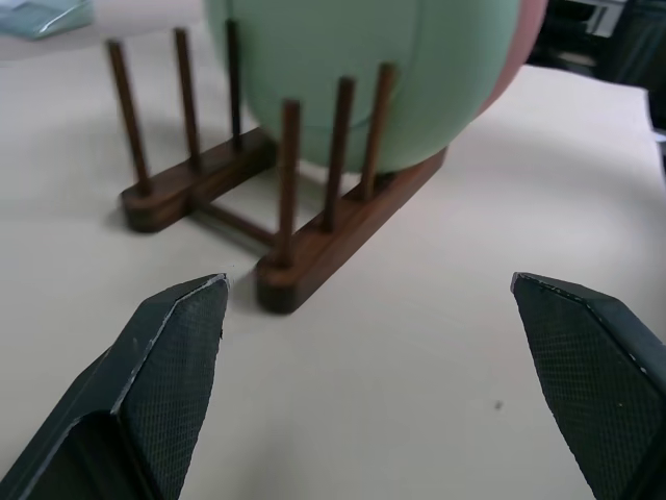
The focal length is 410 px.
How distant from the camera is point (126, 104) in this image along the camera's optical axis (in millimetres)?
198

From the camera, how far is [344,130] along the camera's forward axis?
188mm

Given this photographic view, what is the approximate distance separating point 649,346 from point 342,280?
0.162 metres

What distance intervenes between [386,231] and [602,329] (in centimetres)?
19.1

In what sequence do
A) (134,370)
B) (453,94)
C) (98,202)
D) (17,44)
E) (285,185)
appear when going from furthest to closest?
(17,44) → (98,202) → (453,94) → (285,185) → (134,370)

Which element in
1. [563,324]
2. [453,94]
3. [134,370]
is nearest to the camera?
[134,370]

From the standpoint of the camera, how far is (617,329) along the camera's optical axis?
68mm

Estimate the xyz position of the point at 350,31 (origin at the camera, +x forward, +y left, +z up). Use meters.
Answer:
(0.207, -0.009, 0.111)

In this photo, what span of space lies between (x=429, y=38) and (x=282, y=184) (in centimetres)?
9.9

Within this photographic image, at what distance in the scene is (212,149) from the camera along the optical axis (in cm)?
27.8

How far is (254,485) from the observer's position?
0.408 feet

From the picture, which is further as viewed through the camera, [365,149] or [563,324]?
[365,149]

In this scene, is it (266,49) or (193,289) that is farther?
(266,49)

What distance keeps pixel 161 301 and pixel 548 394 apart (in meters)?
0.082

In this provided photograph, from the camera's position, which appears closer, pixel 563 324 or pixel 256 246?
pixel 563 324

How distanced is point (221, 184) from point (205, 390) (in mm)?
200

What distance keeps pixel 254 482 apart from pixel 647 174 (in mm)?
420

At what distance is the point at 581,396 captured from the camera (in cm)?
7.5

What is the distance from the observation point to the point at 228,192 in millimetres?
273

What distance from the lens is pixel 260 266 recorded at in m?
0.195

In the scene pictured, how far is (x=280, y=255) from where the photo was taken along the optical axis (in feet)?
0.628

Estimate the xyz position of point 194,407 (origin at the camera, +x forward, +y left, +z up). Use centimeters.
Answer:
(7.8, 2.7, -3.0)

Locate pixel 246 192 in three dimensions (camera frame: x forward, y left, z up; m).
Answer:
(0.276, 0.058, 0.039)
